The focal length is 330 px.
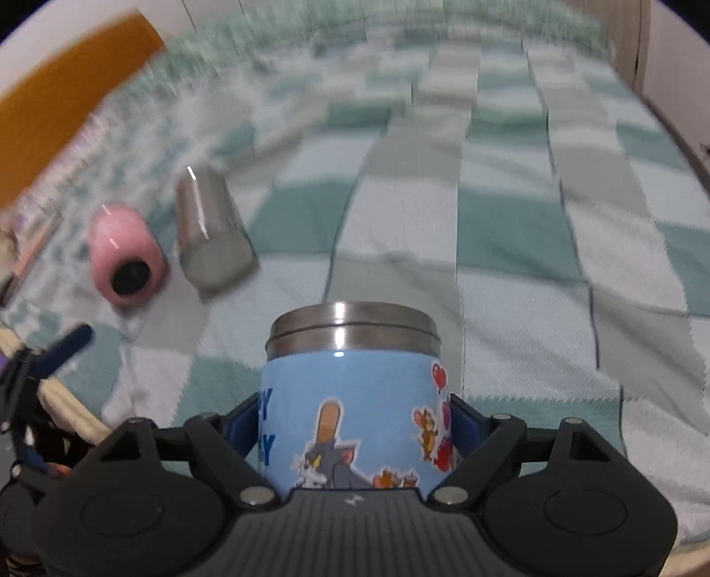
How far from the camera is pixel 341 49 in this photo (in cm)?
59.9

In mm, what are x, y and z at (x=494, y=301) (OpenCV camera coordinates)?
(93, -15, 214)

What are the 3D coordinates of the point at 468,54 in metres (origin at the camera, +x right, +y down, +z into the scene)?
(0.225, -0.550, 0.485)

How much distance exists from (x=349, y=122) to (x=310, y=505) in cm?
44.1

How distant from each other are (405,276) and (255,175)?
251 mm

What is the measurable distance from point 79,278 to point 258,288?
33.1 centimetres

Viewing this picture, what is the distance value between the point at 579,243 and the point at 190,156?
21.91 inches

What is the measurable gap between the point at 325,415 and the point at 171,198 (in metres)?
0.420

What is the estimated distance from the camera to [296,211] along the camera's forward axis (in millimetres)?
307

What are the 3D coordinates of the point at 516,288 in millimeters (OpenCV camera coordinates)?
(112, -24, 215)

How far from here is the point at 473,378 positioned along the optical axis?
7.58 inches

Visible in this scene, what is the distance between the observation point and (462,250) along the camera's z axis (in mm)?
243

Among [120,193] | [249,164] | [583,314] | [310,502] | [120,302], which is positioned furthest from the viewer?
[120,193]

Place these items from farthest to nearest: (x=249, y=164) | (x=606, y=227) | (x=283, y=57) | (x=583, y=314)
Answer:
(x=283, y=57)
(x=249, y=164)
(x=606, y=227)
(x=583, y=314)

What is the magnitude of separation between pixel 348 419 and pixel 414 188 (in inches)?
10.12

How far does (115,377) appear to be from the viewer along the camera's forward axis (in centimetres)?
25.1

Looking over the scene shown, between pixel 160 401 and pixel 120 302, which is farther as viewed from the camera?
pixel 120 302

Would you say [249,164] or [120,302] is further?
[249,164]

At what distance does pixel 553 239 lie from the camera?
228mm

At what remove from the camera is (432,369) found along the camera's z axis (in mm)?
110

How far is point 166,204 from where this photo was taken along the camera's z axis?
37.2cm

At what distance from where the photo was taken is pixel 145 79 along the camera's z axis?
84.3 centimetres

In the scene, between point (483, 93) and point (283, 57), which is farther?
point (283, 57)
